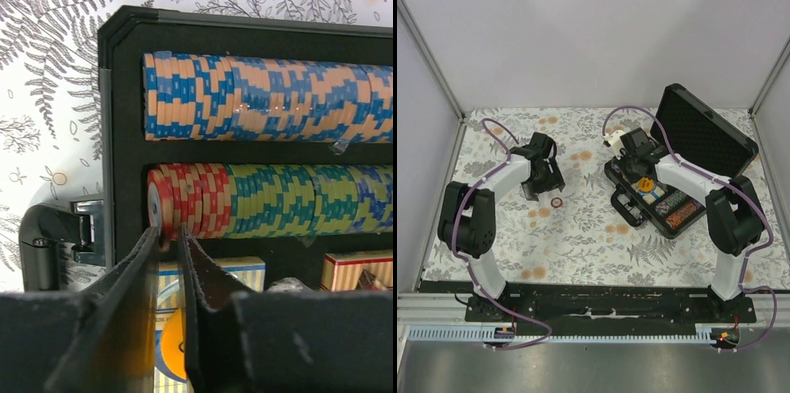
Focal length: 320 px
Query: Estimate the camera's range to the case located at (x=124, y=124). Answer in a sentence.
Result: That's 14.9cm.
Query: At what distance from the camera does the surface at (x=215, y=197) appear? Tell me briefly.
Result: Around 15.1cm.
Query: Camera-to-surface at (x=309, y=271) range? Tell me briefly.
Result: About 19.2cm from the camera.
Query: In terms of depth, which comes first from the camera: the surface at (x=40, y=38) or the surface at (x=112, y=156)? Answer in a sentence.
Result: The closer one is the surface at (x=112, y=156).
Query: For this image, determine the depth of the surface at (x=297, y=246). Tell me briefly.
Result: Somewhere near 18.6cm.
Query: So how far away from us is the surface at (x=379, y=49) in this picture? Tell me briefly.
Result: Looks like 16.9cm.
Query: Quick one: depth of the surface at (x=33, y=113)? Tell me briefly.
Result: Somewhere near 18.5cm.
